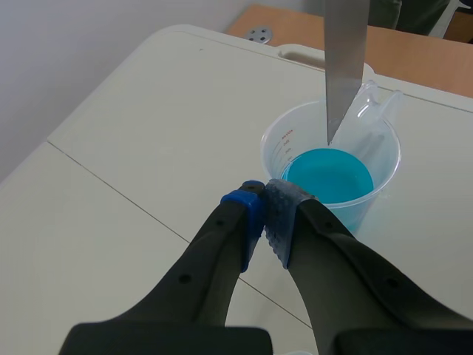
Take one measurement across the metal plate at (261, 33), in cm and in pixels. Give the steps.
Real size ≈ 7.8 cm
Edge pixels: (245, 34), (272, 34)
Apparent size = 272 - 245 = 27 px
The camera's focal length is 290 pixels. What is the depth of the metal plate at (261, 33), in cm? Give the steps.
Distance from the camera = focal length × real size / apparent size = 290 × 7.8 / 27 = 83.8 cm
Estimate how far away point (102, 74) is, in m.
0.574
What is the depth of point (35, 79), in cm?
48.7
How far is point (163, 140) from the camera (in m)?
0.361
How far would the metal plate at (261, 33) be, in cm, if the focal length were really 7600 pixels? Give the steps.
Distance from the camera = focal length × real size / apparent size = 7600 × 7.8 / 27 = 2195.6 cm
